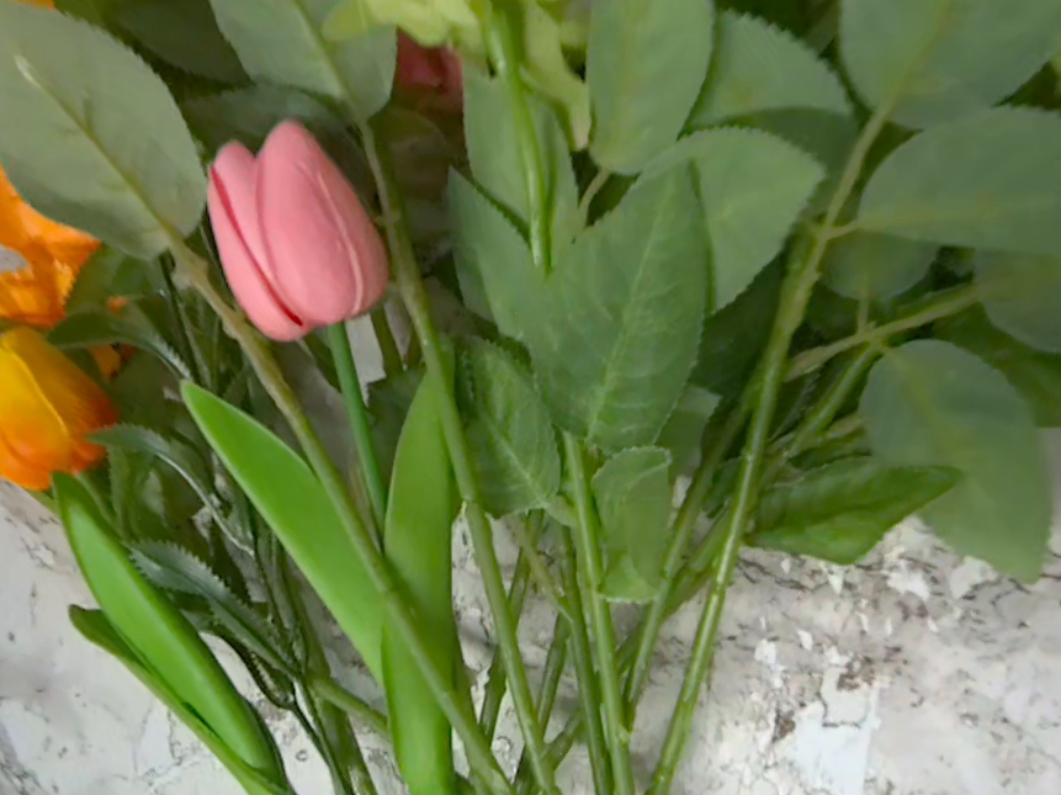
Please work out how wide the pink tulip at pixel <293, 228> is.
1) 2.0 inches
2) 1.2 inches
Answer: 2)
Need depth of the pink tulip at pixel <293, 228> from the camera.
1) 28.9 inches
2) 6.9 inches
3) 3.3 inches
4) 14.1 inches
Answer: 2)
